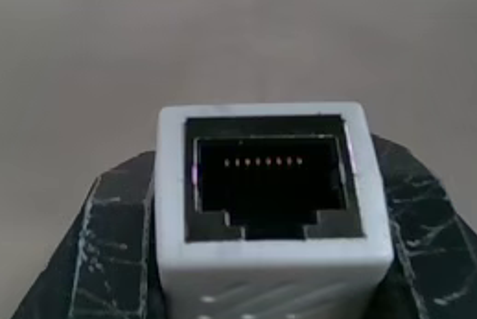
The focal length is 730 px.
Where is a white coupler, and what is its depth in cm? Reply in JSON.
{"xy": [269, 246], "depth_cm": 6.7}
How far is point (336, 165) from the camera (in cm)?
7.4
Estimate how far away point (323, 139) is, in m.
0.08
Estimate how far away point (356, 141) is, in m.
0.08
